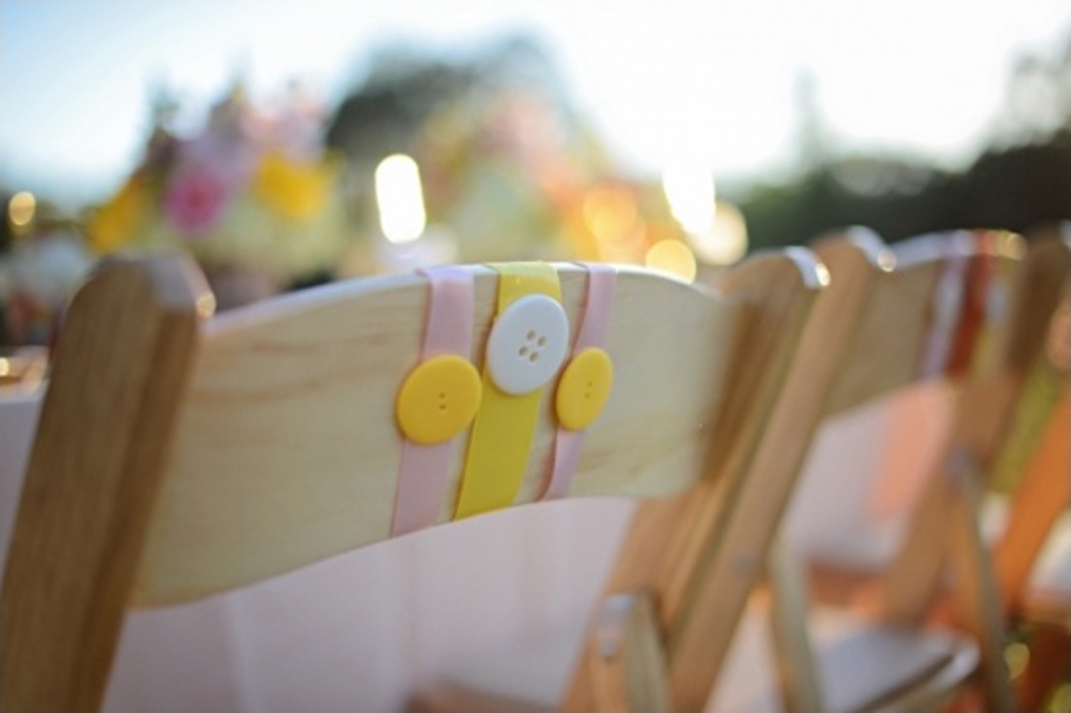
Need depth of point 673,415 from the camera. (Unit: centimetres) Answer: About 113.6 centimeters from the camera.
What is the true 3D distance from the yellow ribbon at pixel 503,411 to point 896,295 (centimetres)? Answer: 58.3 centimeters
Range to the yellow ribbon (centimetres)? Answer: Its depth is about 98.7 centimeters.
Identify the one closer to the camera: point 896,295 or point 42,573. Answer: Looks like point 42,573.
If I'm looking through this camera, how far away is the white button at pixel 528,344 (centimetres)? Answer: About 97.0 centimeters.
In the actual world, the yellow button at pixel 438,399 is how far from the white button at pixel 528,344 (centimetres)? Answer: I get 5.7 centimeters.
